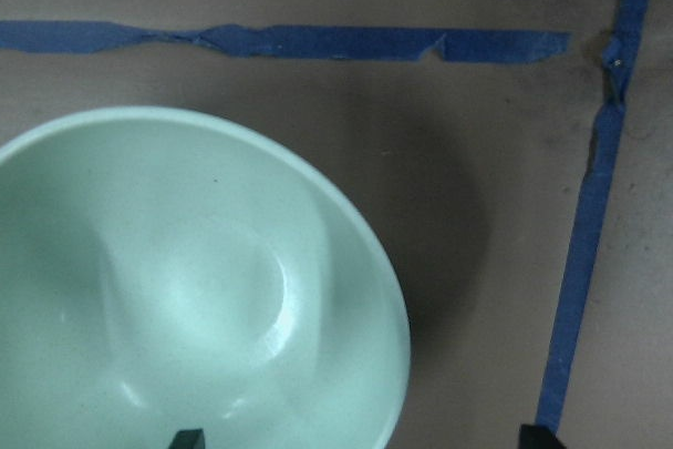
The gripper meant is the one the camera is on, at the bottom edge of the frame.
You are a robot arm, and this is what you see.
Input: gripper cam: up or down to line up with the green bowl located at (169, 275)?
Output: Up.
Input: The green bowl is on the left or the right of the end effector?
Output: Left.
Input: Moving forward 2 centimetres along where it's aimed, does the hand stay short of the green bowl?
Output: Yep.
